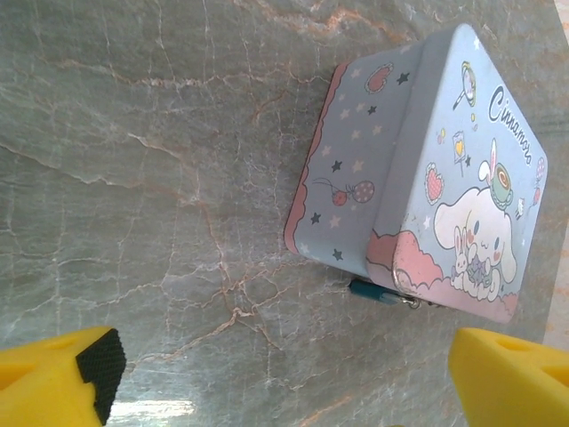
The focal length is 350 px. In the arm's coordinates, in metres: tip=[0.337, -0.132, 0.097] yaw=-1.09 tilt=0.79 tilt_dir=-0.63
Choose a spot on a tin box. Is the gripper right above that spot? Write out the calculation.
Tin box: at (444, 170)
Spot straight below the gripper: (158, 273)
Offset right in the image ≈ 0.108 m
Offset up in the image ≈ 0.044 m
Image right, in the arm's axes = (cos(yaw), sin(yaw)) = (cos(-1.09), sin(-1.09)) = (0.462, -0.887)
Image up, in the arm's axes = (-sin(yaw), cos(yaw)) = (0.887, 0.462)
Move = offset right × image right + offset up × image up = 0.108 × (0.462, -0.887) + 0.044 × (0.887, 0.462) = (0.089, -0.075) m
Goal = tip + move = (0.337, -0.132) + (0.089, -0.075) = (0.426, -0.207) m
Distance to move = √(0.089² + (-0.075)²) = 0.116 m
Lined up (within 0.02 m)? 0.116 ≥ 0.02, so no
